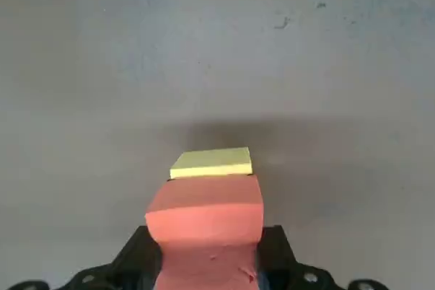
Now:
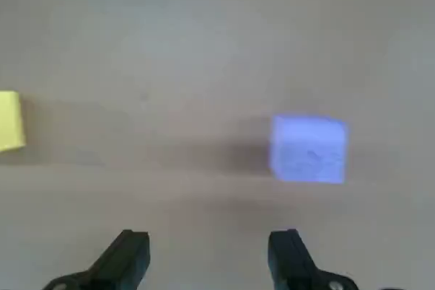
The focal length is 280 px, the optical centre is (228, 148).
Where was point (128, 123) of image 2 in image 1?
[375, 167]
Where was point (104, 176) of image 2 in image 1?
[344, 227]
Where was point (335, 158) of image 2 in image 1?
out of view
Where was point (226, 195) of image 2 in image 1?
out of view
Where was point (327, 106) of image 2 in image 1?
out of view
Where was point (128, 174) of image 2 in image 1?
[372, 222]
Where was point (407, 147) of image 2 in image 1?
out of view
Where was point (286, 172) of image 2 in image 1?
out of view
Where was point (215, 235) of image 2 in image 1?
out of view
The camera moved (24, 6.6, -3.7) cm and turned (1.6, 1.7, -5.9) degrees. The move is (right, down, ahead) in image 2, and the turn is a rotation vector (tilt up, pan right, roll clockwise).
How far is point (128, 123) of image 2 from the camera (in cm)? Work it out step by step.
Match in image 1: (375, 167)
Lens distortion: small
Without the rotation = (375, 167) rotated by (-1.6, -1.7, 5.9) degrees = (362, 189)
Disparity in x = 362 - 128 = 234 px
Pixels from centre = 362 - 228 = 134 px
Depth = (focal length · move right - pixels from centre · move ahead) / disparity = (280 · 24 - 134 · (-3.7)) / 234 = (6720 - (-495.8)) / 234 = 7215.8 / 234 = 30.8 cm
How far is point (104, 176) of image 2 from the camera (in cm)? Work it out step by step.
Match in image 1: (344, 227)
Lens distortion: small
Without the rotation = (344, 227) rotated by (-1.6, -1.7, 5.9) degrees = (326, 246)
Disparity in x = 326 - 104 = 222 px
Pixels from centre = 326 - 228 = 98 px
Depth = (focal length · move right - pixels from centre · move ahead) / disparity = (280 · 24 - 98 · (-3.7)) / 222 = (6720 - (-362.6)) / 222 = 7082.6 / 222 = 31.9 cm
